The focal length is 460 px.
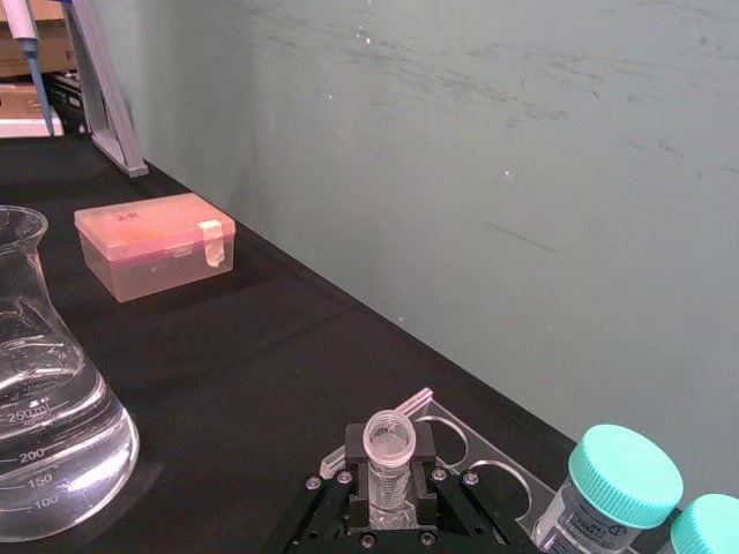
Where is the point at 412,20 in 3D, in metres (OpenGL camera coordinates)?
(0.070, 0.403, -0.705)

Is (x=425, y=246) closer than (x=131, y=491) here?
No

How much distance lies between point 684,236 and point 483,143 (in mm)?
295

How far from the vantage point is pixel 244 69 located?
3.317ft

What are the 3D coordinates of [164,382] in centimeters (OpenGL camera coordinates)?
(-14.5, -7.5, -32.3)

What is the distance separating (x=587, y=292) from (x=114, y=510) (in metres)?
0.62

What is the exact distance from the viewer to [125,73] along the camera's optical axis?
4.632 feet

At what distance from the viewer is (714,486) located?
61.6 centimetres

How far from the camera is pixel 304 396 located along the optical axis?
13.07 inches

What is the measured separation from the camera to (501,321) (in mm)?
764

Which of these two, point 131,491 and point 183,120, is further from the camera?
point 183,120

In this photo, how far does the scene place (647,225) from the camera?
1.868 ft

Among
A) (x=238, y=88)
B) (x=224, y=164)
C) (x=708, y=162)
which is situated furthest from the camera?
(x=224, y=164)

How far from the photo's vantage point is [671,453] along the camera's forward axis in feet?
2.10

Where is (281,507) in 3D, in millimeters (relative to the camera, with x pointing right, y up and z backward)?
(-49, -130, -255)

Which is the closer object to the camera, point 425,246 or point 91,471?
point 91,471

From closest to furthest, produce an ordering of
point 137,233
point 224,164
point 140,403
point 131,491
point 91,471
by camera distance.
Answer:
point 91,471, point 131,491, point 140,403, point 137,233, point 224,164

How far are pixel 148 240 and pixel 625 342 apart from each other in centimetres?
61.5

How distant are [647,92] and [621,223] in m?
0.16

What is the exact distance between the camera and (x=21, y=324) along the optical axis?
0.615 ft

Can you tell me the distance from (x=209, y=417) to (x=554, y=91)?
1.875 ft

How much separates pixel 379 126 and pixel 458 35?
0.672 feet

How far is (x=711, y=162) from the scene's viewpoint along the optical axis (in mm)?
505
